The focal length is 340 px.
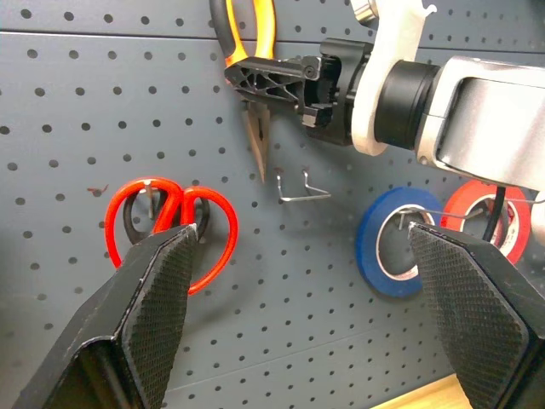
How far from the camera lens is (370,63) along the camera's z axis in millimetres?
189

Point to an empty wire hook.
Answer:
(300, 189)

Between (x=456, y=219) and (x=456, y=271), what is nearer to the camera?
(x=456, y=271)

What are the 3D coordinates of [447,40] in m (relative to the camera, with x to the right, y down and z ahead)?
(0.193, -0.182, 0.362)

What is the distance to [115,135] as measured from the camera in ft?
0.848

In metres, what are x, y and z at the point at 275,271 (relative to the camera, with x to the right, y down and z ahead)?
(0.004, 0.064, 0.331)

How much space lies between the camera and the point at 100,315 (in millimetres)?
63

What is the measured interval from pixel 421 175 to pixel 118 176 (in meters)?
0.305

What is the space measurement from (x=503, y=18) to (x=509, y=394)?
0.469m

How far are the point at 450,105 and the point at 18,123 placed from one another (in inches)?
10.89

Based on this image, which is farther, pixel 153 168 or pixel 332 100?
pixel 153 168

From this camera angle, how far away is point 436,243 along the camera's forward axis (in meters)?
0.091

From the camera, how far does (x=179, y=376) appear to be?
319mm

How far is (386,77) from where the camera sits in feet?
0.614

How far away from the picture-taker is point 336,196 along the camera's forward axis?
33.7 centimetres

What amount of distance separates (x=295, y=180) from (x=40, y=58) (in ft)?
0.713

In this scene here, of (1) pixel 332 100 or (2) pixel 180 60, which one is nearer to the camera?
(1) pixel 332 100

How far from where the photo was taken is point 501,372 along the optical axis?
0.064 meters
